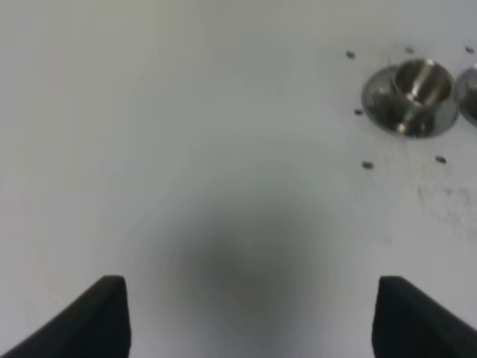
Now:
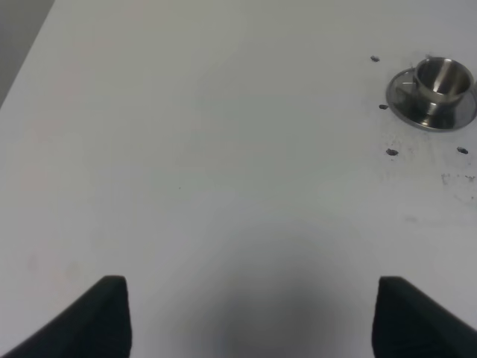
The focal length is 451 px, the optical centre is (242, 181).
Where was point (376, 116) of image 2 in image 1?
[351, 123]
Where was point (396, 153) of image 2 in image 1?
[372, 165]
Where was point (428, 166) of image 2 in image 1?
[405, 180]
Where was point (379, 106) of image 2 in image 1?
[354, 111]
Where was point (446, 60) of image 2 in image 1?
[427, 63]
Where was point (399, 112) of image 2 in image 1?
[375, 119]
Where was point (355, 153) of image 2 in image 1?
[330, 167]
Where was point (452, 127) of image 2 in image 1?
[431, 133]
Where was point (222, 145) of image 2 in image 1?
[189, 165]
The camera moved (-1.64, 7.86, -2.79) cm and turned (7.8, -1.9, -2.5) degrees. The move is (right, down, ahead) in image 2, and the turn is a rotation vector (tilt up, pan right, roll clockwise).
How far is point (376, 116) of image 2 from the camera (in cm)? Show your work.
In image 1: (351, 123)
Lens distortion: small
With the camera's turn undone = (351, 123) rotated by (-7.8, 1.9, 2.5) degrees = (367, 190)
Shift in y = 190 − 116 = 74 px
Pixels from centre = 190 − 181 = 9 px
Depth = (focal length × move down − pixels from centre × move ahead) / shift = (451 × 7.86 − 9 × (-2.79)) / 74 = (3544.86 − (-25.11)) / 74 = 3569.97 / 74 = 48.2 cm
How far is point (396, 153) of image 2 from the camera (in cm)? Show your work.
In image 1: (372, 165)
Lens distortion: small
With the camera's turn undone = (372, 165) rotated by (-7.8, 1.9, 2.5) degrees = (388, 233)
Shift in y = 233 − 153 = 80 px
Pixels from centre = 233 − 181 = 52 px
Depth = (focal length × move down − pixels from centre × move ahead) / shift = (451 × 7.86 − 52 × (-2.79)) / 80 = (3544.86 − (-145.08)) / 80 = 3689.94 / 80 = 46.1 cm
